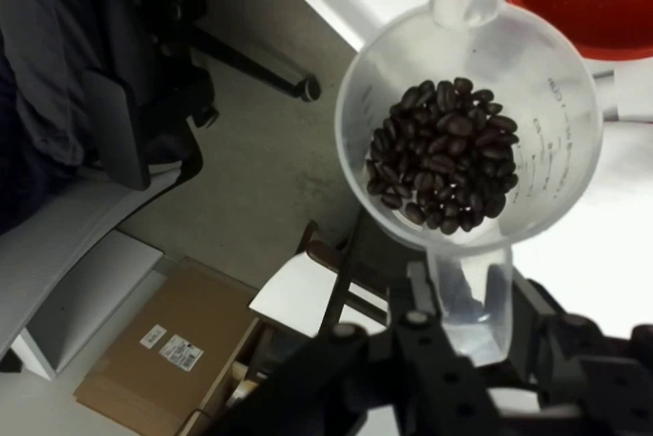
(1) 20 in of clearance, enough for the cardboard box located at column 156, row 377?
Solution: no
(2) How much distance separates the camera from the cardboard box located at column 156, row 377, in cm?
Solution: 227.5 cm or so.
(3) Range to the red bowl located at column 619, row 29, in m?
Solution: 0.339 m or so.
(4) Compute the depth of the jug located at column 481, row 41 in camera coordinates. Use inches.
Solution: Around 6.6 in.
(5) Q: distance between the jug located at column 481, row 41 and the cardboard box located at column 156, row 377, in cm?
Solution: I get 244.1 cm.
